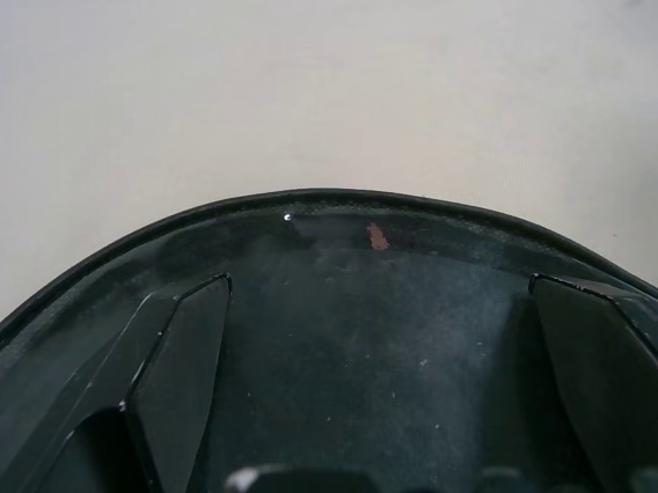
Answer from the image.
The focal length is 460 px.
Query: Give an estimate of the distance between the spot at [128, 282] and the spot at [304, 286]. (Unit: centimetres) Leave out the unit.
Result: 4.4
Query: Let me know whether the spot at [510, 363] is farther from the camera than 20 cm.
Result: Nope.
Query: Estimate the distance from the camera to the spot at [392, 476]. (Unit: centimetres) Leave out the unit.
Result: 8.8
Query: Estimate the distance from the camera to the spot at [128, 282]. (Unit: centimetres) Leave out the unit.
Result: 11.5
